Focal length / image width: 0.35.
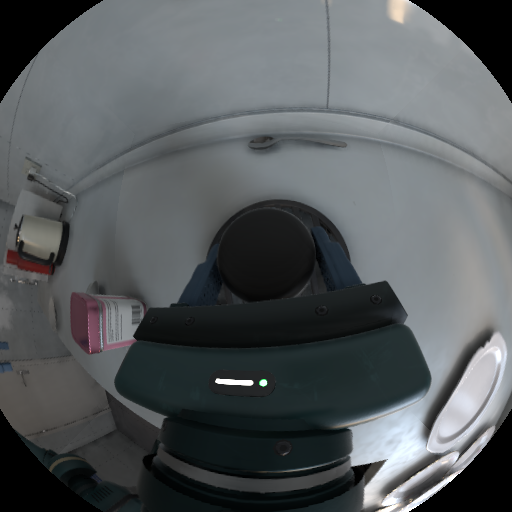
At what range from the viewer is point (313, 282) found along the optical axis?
0.629ft

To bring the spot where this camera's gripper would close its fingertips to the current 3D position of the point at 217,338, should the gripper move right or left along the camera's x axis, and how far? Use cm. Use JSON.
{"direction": "left", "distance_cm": 2.4}

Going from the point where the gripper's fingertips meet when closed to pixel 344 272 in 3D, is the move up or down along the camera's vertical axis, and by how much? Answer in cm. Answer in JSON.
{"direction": "down", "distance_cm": 1.8}

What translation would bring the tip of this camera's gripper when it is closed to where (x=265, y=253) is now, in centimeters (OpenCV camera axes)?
(-0.4, 0.8, -3.8)

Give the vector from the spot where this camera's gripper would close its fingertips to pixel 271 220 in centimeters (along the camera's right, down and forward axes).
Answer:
(0.0, -1.4, -3.5)

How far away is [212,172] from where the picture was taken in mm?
274

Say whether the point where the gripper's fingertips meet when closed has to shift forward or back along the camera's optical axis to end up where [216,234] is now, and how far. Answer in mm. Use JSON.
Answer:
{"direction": "forward", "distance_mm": 76}

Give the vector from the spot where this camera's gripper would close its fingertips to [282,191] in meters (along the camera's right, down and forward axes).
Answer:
(0.027, -0.081, 0.087)

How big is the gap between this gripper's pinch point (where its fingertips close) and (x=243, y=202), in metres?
0.121

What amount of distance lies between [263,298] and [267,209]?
0.060 metres

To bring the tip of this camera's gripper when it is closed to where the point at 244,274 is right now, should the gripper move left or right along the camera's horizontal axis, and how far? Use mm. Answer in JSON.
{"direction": "left", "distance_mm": 18}

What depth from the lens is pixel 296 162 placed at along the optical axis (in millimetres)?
244

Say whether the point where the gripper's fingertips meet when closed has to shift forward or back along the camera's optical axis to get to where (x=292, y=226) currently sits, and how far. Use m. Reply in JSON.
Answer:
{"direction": "back", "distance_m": 0.039}

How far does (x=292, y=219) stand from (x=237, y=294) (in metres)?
0.061

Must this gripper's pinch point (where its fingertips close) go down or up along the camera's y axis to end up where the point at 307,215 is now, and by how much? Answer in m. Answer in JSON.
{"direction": "up", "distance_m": 0.044}

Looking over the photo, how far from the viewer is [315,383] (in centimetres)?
3.6

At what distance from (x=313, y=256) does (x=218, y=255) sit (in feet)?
0.209

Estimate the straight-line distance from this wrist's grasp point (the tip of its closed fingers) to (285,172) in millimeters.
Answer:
151

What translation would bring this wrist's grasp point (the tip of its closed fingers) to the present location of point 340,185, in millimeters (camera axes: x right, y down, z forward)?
(110, -91, 71)

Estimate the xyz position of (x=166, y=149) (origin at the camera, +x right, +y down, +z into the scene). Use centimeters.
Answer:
(-19.4, -23.1, 30.8)
